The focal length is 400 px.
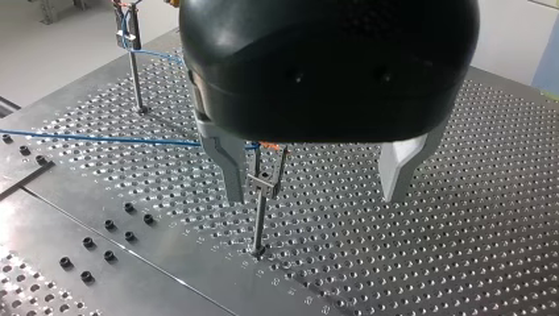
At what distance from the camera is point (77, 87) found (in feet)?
2.10

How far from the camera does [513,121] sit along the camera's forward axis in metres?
0.73

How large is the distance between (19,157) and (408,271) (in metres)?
0.50

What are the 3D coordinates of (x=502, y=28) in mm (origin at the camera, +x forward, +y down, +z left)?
(1048, -361, -573)

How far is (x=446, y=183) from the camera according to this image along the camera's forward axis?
58.4cm

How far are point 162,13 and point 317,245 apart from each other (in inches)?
66.54

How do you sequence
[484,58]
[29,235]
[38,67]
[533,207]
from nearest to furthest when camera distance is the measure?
[29,235]
[533,207]
[484,58]
[38,67]

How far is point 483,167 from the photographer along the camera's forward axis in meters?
0.62

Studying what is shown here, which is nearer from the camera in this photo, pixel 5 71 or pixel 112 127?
pixel 112 127

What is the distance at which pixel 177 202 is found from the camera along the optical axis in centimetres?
49.8

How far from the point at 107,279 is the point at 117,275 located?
10mm

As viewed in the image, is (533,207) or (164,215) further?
(533,207)

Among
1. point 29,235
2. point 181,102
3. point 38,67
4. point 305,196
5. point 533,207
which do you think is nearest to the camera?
point 29,235

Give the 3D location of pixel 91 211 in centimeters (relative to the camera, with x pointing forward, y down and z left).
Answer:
(47.2, 5.2, 22.4)

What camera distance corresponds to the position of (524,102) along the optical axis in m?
0.78

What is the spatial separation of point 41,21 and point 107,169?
2108mm

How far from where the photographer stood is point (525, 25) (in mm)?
1019

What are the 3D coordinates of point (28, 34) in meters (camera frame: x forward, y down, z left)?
(2.055, -0.677, 1.303)

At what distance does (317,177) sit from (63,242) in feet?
1.04

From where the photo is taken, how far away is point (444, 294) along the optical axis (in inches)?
17.76

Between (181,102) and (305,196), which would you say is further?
(181,102)

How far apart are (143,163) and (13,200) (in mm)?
151

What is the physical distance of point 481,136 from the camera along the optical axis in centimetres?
68.1
